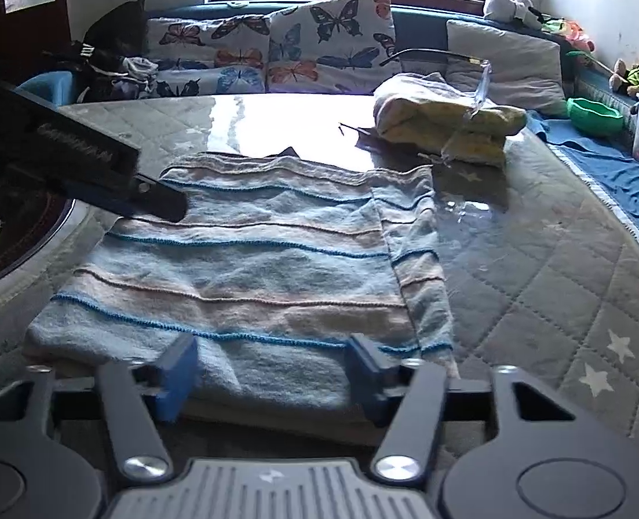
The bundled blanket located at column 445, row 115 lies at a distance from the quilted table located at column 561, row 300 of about 220 millimetres.
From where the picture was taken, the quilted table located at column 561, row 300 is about 244 millimetres away.
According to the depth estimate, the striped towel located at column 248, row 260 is 218 millimetres from the camera.
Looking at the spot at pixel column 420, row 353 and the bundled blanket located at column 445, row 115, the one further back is the bundled blanket located at column 445, row 115.
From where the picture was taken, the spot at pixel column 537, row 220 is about 322 millimetres away.
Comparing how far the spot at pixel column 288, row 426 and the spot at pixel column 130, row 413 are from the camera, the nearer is the spot at pixel column 130, row 413.
